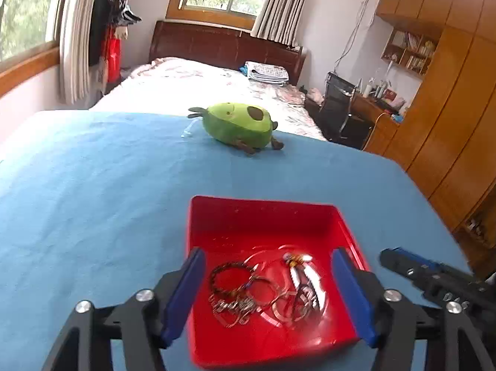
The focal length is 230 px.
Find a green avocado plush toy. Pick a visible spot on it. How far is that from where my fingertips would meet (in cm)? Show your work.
Where the fingertips would meet: at (268, 254), depth: about 13.1 cm
Green avocado plush toy: at (244, 126), depth: about 52.3 cm
Ahead = object depth - fingertip depth = 52.3 - 13.1 = 39.2 cm
Right of the fingertips: about -5.8 cm
Down from the fingertips: about -19.9 cm
Total distance = sqrt(ahead^2 + right^2 + down^2) = sqrt(39.2^2 + (-5.8)^2 + (-19.9)^2) = 44.3 cm
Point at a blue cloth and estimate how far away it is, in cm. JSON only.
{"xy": [80, 213], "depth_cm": 28.7}
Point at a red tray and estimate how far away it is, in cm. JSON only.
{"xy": [231, 230], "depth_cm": 37.0}
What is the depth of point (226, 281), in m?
0.300
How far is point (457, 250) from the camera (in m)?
0.530
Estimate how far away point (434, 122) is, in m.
1.501
